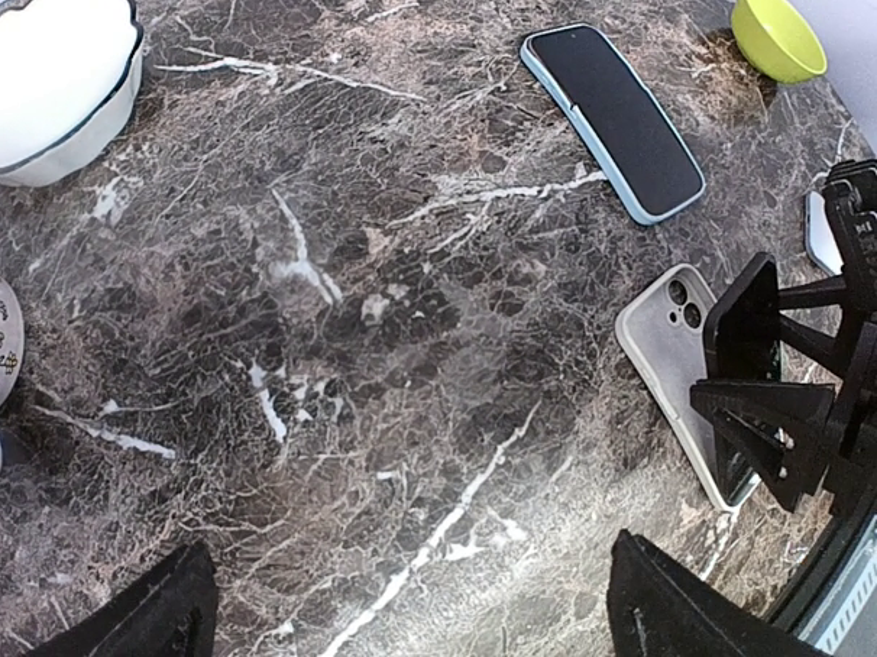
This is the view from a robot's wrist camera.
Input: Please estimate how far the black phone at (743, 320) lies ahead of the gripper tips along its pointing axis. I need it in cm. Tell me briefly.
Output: About 12.5 cm, forward only.
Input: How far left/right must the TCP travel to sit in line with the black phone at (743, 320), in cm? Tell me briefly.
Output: 16.6 cm to the right, more or less.
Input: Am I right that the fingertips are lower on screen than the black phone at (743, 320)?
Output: Yes.
